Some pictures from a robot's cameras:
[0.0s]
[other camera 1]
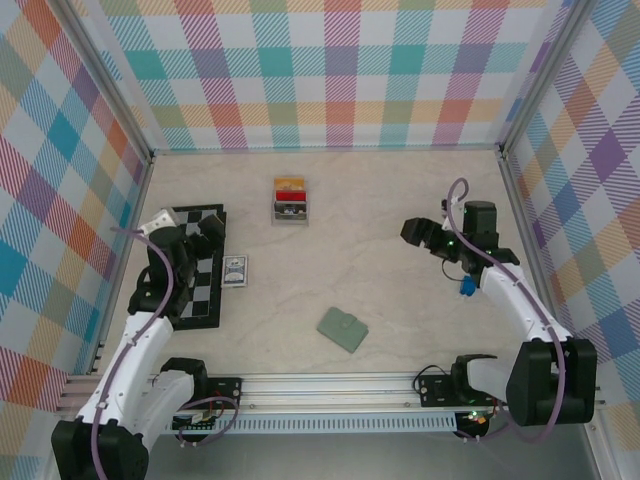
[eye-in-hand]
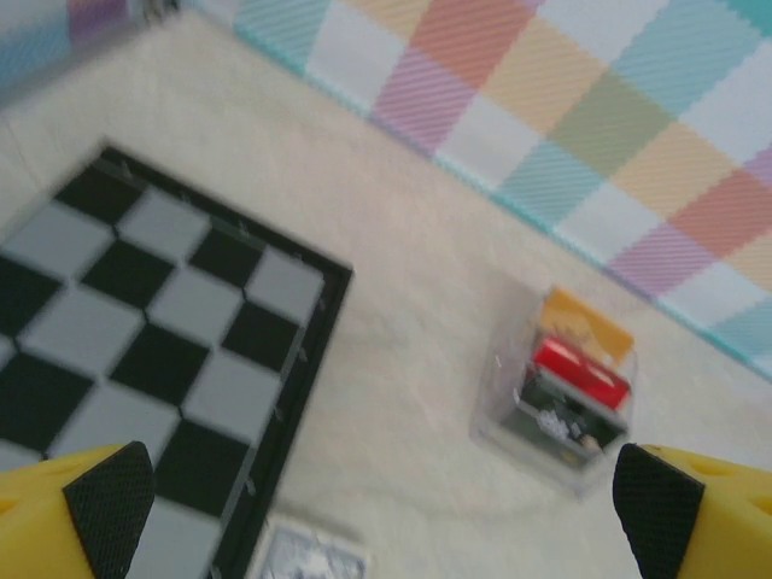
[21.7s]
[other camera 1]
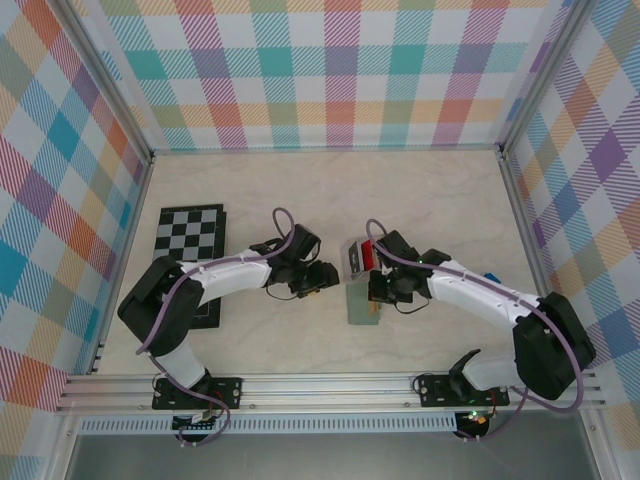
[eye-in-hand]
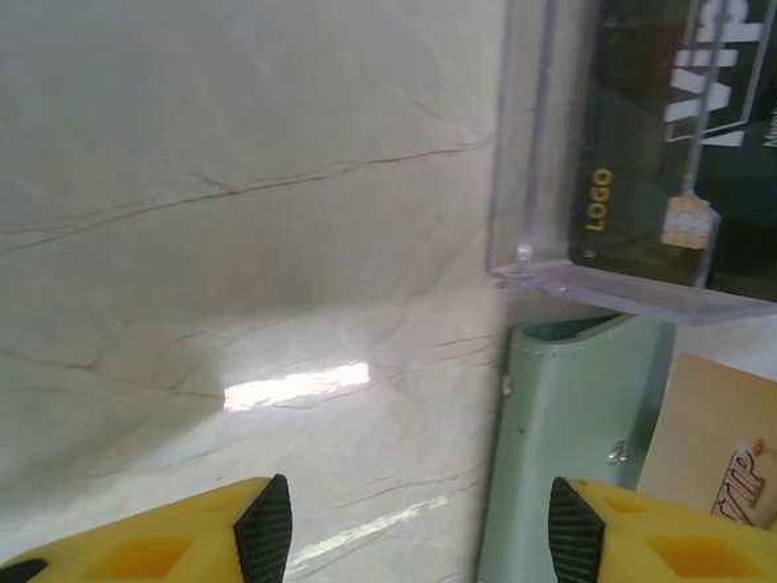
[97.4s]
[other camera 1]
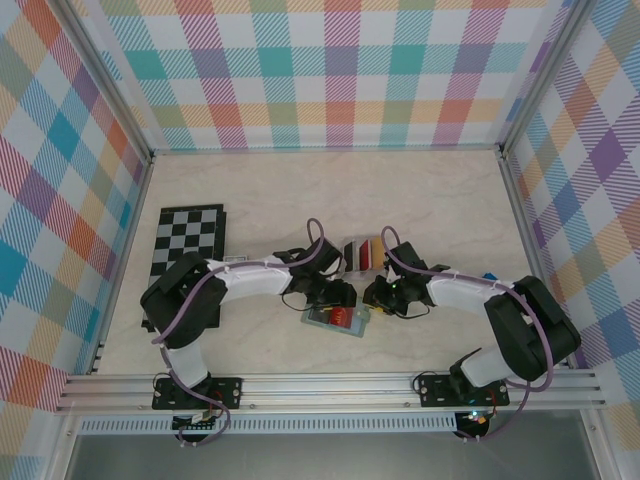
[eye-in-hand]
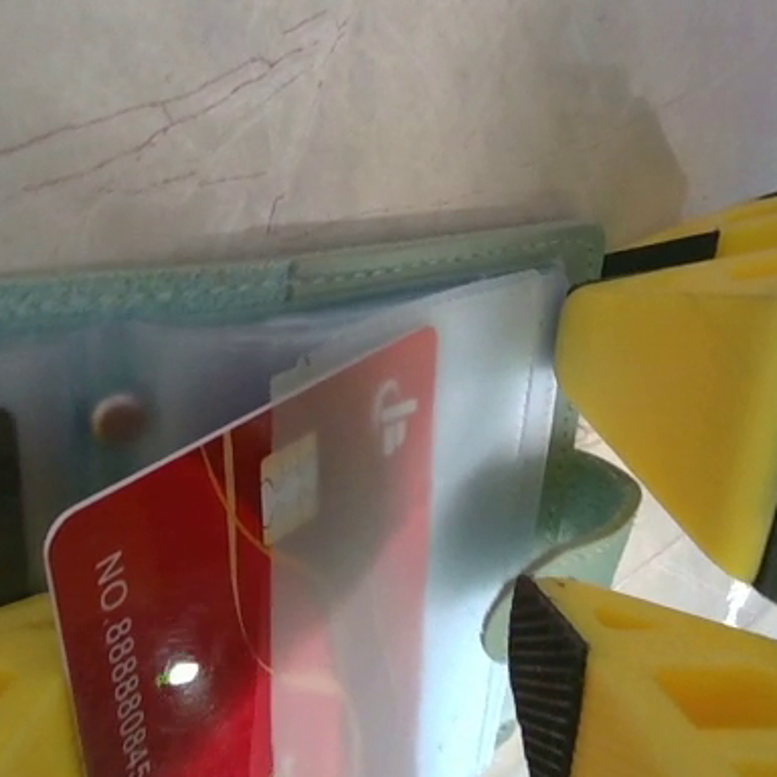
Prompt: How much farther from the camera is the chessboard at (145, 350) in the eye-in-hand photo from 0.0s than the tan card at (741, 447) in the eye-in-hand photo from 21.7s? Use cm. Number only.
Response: 9.3

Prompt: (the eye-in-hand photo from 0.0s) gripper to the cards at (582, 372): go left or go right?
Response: right

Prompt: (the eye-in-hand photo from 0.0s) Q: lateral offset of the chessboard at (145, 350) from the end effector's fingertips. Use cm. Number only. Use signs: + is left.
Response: 12.0

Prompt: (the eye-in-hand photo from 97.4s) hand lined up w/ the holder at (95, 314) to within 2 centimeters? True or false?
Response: false

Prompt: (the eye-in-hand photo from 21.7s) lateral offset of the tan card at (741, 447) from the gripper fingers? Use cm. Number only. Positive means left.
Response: -9.4

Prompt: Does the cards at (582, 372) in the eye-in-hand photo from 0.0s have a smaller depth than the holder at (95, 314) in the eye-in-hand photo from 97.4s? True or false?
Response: false

